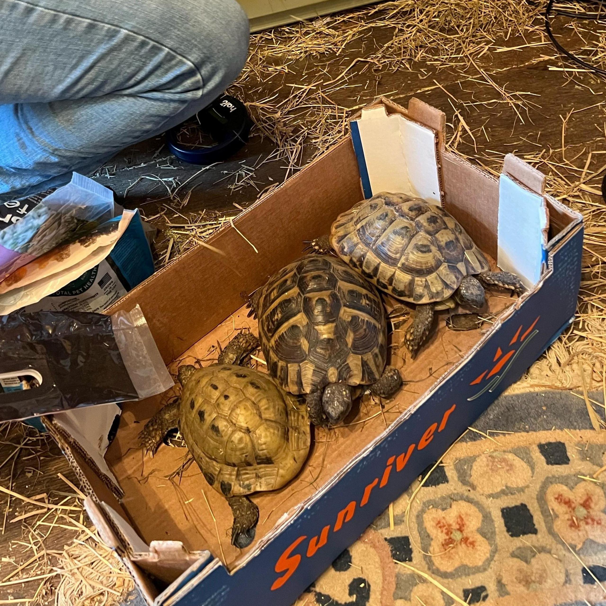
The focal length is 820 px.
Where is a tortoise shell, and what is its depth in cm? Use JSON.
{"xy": [407, 247], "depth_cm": 86.0}
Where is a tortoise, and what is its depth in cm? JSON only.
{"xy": [236, 430], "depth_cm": 77.0}
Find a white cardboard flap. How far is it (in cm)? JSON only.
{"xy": [521, 231], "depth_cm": 82.6}
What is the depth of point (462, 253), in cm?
86.2
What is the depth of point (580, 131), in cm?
104.8
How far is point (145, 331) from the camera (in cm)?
83.3
